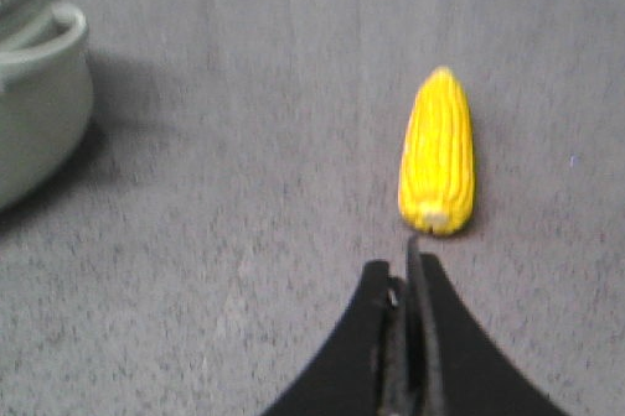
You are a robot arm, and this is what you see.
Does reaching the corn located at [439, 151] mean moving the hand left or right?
right
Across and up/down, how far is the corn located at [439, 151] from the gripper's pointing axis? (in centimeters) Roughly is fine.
3 to the right and 8 down
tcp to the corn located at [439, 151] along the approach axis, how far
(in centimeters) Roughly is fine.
29
